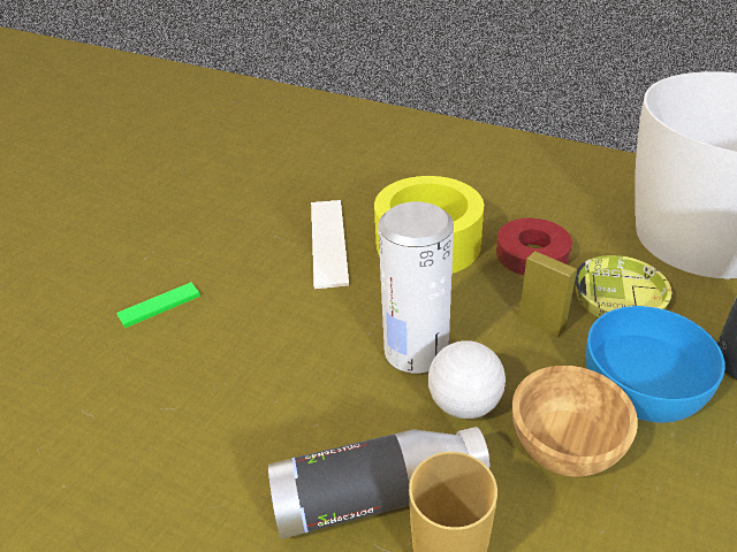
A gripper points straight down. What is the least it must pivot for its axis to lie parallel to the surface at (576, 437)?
90 deg

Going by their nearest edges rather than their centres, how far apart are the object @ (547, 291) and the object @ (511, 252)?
2.0 in

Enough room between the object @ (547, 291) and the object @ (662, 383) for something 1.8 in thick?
no

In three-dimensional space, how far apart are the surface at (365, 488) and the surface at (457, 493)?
2.2 in

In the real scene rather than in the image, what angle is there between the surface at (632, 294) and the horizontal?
0 deg

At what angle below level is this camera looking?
39 deg

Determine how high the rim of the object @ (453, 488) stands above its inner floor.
2.8 in

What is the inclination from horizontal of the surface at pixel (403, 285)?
90 deg

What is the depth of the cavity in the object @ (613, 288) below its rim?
0.4 in

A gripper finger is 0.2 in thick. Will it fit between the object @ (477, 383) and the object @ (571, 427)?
yes

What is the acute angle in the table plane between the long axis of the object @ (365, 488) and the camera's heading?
80 deg

